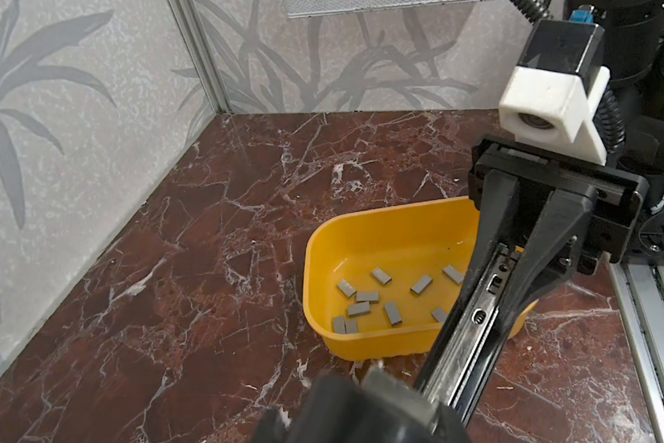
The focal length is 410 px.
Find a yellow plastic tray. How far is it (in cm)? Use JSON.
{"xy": [417, 238], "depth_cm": 52.4}
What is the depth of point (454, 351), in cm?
20.5
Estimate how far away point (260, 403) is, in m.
0.42
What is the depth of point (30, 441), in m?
0.43
